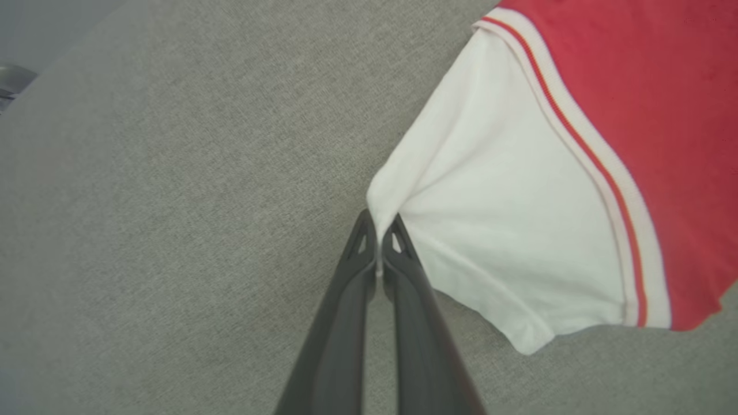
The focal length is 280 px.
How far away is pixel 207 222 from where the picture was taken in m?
0.161

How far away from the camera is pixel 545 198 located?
0.147 m

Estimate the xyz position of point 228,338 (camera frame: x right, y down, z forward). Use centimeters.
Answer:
(-7.9, 8.0, 15.7)

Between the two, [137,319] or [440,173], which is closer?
[440,173]

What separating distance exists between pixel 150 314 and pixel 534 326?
21.9 cm

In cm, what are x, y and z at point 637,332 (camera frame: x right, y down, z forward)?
(14.7, 7.4, 14.5)

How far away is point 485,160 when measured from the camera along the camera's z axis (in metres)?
0.145

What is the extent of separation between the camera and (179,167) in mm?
166

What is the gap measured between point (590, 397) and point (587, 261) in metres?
0.077

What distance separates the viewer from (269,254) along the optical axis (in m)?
0.157

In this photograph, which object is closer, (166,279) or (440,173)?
(440,173)

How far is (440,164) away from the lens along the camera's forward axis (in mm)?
140

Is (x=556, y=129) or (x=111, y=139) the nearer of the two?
(x=556, y=129)

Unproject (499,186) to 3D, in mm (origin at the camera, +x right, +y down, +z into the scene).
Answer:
(68, -6, 145)

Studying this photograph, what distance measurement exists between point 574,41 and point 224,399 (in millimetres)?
284

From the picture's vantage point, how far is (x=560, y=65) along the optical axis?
0.151m

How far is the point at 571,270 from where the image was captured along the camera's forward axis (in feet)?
0.471

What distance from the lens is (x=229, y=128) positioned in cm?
16.4

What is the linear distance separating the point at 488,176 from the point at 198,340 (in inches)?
7.32

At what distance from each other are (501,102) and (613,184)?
0.244 feet

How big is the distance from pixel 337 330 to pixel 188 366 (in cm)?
15.5
